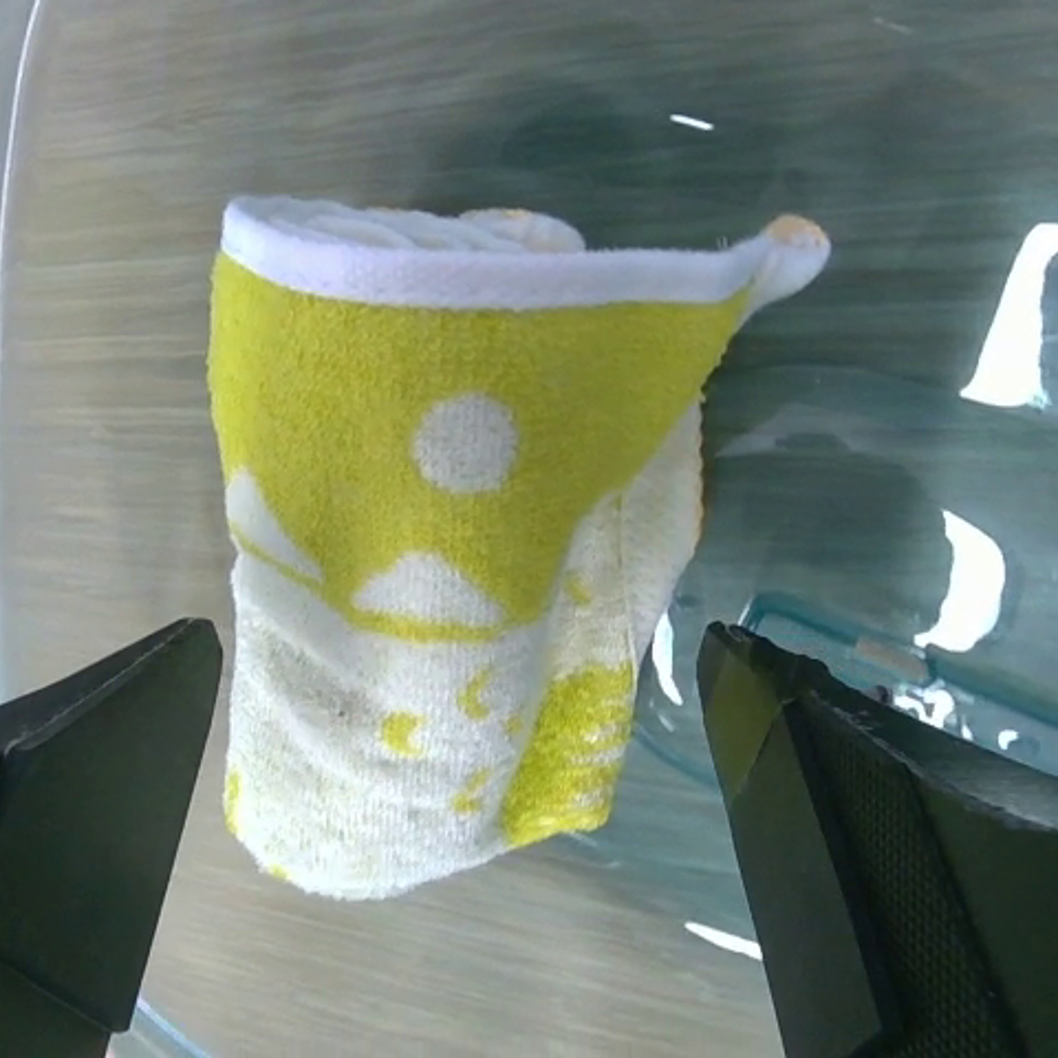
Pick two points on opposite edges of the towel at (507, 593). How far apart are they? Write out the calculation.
Actual size ≈ 11.8 cm
Edges: (497, 853), (522, 212)
Size in pixels = √((522 - 497)² + (853 - 212)²) = 641 px
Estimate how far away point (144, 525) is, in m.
0.233
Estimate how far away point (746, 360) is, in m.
0.163
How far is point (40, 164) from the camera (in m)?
0.202
